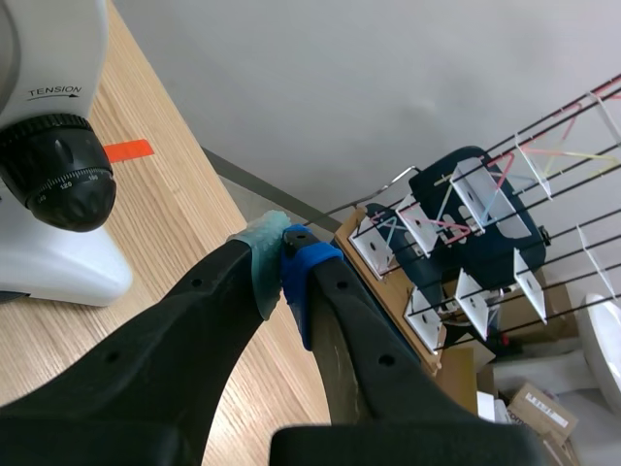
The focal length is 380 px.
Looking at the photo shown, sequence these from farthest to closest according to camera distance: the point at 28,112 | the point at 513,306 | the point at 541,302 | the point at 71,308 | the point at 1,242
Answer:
the point at 513,306
the point at 541,302
the point at 71,308
the point at 1,242
the point at 28,112

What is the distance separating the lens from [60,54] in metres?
0.181

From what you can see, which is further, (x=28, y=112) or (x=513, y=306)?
(x=513, y=306)

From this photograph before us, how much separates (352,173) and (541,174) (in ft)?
2.271

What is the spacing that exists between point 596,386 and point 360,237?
5.260ft

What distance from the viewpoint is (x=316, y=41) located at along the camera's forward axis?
3.423 ft

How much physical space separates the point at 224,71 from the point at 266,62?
132mm

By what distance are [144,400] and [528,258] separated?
3.839 feet

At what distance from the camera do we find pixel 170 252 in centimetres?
39.2

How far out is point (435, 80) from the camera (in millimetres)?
1102

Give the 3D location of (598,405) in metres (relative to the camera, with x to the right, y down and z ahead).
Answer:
(1.346, 0.834, 1.790)

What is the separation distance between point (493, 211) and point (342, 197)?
705 millimetres

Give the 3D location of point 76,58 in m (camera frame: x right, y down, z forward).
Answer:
(-0.121, -0.087, 0.188)

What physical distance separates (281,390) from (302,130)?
1.026 m

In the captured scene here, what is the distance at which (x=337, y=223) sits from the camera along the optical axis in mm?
1684

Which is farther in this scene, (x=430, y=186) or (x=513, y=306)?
(x=513, y=306)

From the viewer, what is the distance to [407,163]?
1362 mm

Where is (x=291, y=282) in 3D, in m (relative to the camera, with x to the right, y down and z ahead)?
(-0.007, 0.015, 0.111)

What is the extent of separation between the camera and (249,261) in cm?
10.7

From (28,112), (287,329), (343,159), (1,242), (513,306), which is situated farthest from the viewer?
(513,306)

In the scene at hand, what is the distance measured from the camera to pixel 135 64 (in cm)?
45.4

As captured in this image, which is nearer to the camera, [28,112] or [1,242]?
[28,112]

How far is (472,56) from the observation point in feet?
3.385
